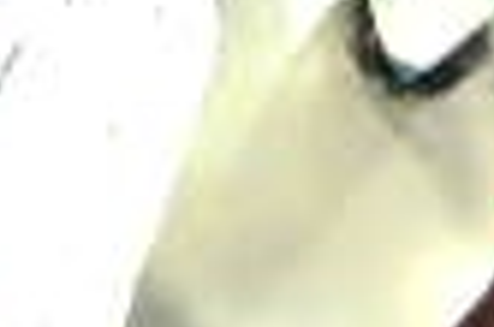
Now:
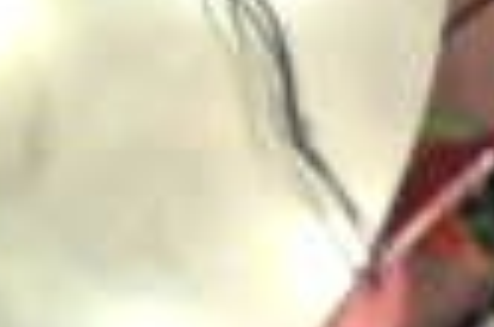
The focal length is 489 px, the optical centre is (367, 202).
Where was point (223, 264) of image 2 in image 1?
[454, 139]
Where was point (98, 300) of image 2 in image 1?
[344, 157]
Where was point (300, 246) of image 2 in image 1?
out of view
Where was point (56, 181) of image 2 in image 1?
[307, 45]
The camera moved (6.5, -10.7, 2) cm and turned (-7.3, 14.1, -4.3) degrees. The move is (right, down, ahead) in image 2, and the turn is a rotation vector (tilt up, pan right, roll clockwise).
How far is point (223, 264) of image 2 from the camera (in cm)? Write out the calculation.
Same point in image 1: (454, 139)
Lens distortion: small
With the camera's turn undone = (454, 139) rotated by (7.3, -14.1, 4.3) degrees = (340, 78)
Parallax in y = 78 - 264 = -186 px
Pixels from centre = 78 - 202 = -124 px
Depth = (focal length * move down - pixels from centre * move ahead) / parallax = (489 * (-10.7) - (-124) * 2) / (-186) = (-5232.3 - (-248)) / (-186) = -4984.3 / (-186) = 26.8 cm
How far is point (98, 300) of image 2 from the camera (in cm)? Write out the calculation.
Same point in image 1: (344, 157)
Lens distortion: too large to triangulate
Depth ≈ 21.7 cm
